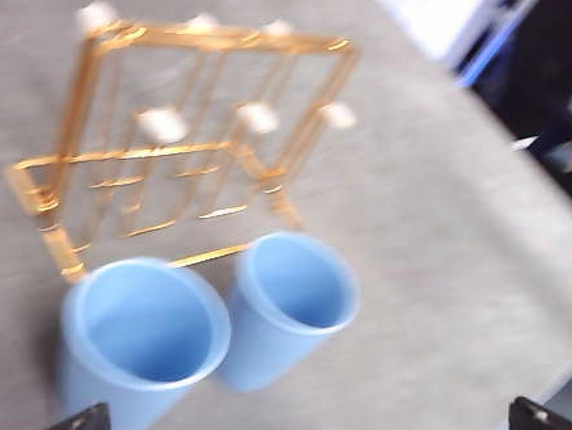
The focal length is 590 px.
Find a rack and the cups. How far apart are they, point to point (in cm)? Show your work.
Rack: at (217, 37), depth ~ 39.8 cm
Cups: at (144, 331), depth ~ 37.9 cm
Offset in the image plane ~ 20.0 cm
Depth offset = 39.8 - 37.9 = 1.9 cm
Straight-line distance = sqrt(offset in the image plane**2 + depth offset**2) = sqrt(20.0**2 + 1.9**2) = 20.1 cm
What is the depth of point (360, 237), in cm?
63.2
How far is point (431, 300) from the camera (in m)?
0.627
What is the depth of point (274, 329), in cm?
37.0
